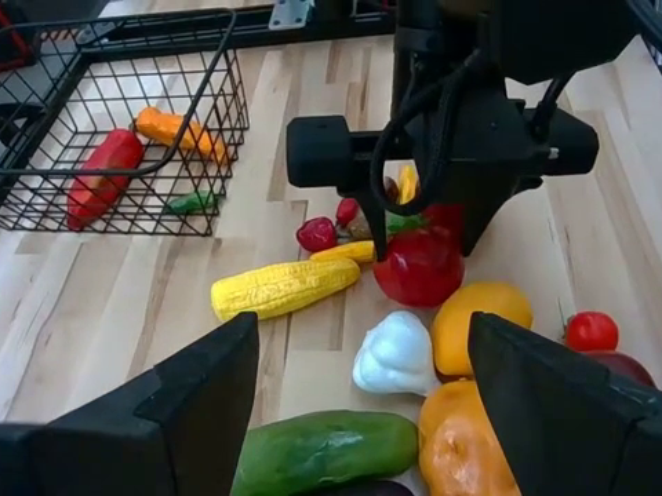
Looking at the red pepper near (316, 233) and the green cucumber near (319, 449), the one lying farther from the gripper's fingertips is the red pepper.
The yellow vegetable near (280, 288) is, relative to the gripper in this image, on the left.
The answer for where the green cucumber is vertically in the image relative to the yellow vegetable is down.
